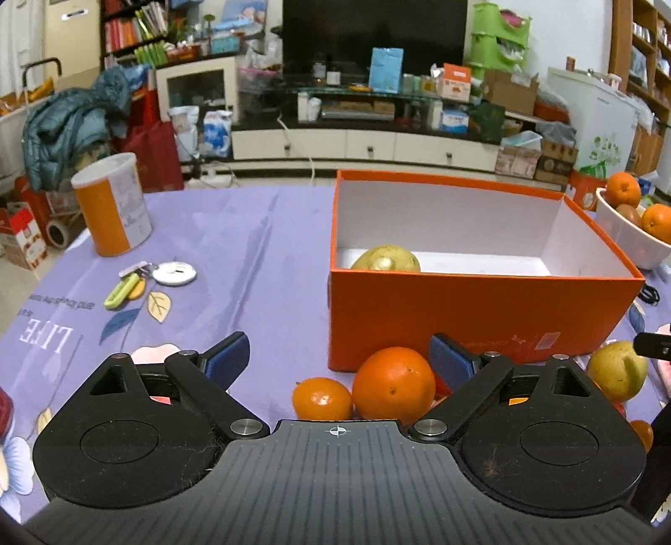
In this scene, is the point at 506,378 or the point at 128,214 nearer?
the point at 506,378

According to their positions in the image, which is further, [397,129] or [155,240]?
[397,129]

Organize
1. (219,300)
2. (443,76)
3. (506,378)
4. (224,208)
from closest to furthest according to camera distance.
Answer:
1. (506,378)
2. (219,300)
3. (224,208)
4. (443,76)

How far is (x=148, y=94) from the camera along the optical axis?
127.1 cm

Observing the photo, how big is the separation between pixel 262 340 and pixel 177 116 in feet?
5.27

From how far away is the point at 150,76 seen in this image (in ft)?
4.11

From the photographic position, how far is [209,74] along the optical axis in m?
1.38

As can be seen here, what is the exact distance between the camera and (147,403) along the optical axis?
0.198 ft

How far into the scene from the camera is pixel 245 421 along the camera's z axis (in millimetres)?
63

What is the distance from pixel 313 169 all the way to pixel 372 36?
0.84m

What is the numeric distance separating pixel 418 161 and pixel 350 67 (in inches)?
26.20

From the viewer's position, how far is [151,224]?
0.42 metres

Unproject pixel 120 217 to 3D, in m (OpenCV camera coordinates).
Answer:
(-0.298, -0.060, 0.340)

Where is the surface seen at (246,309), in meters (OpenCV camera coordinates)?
(-0.094, 0.045, 0.295)

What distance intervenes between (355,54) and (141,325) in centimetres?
172.1

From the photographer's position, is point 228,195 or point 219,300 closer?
point 219,300

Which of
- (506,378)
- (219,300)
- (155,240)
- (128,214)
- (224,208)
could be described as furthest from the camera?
(224,208)

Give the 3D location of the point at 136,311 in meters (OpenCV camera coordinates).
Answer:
(-0.221, 0.053, 0.282)

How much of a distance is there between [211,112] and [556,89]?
214.1 centimetres

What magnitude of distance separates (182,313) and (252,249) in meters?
0.12

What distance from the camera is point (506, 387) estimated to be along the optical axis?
0.09 m

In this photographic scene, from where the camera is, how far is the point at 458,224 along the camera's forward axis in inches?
13.90

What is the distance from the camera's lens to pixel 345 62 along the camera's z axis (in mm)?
1487
